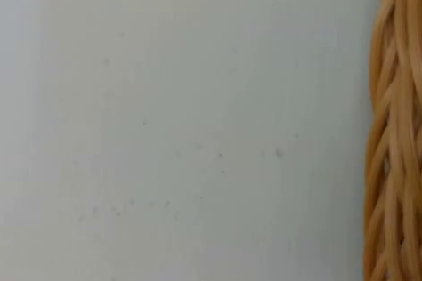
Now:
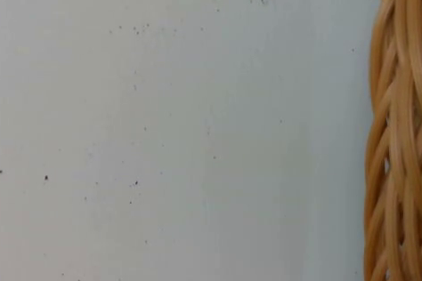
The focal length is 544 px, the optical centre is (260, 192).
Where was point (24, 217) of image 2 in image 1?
out of view
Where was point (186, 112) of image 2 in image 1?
out of view
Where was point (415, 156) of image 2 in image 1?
moved
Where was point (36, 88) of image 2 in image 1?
out of view
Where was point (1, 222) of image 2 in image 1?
out of view
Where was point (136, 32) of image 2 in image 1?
[117, 209]
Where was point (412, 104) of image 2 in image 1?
moved
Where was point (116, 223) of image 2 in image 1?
out of view
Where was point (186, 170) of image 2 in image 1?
out of view
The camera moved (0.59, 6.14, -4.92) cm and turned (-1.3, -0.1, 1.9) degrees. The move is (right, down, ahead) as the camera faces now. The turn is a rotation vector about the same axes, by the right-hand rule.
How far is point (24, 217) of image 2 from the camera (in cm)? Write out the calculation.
Match in image 1: out of view, so can't triangulate
Depth ≈ 18.5 cm
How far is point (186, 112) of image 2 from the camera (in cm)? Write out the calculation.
Match in image 1: out of view, so can't triangulate
Depth ≈ 21.5 cm
